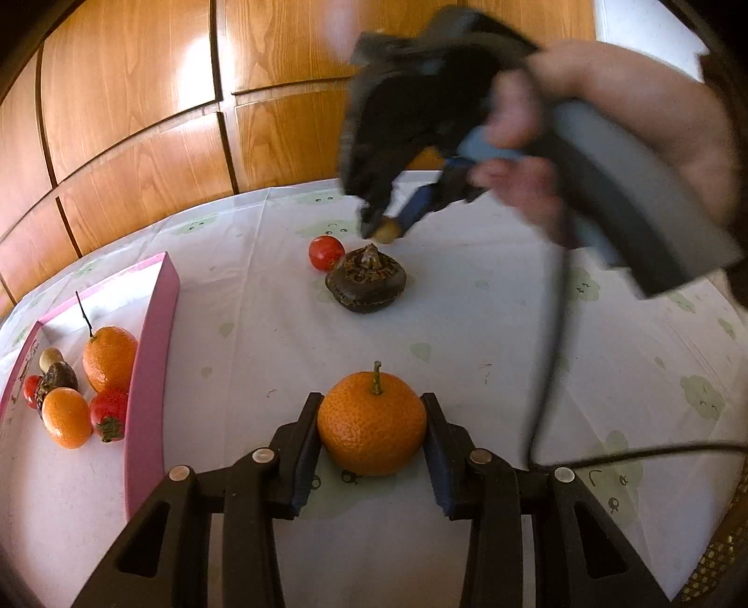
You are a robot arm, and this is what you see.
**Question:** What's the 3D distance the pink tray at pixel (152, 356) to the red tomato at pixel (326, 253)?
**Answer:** ~13.3 centimetres

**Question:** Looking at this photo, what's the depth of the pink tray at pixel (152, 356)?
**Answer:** ~12.2 centimetres

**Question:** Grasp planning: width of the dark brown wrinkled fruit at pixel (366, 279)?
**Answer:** ~4.3 centimetres

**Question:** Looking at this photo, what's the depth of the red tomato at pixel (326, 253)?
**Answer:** ~19.6 centimetres

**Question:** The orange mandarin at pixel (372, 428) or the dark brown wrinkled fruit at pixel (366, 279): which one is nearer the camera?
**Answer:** the orange mandarin

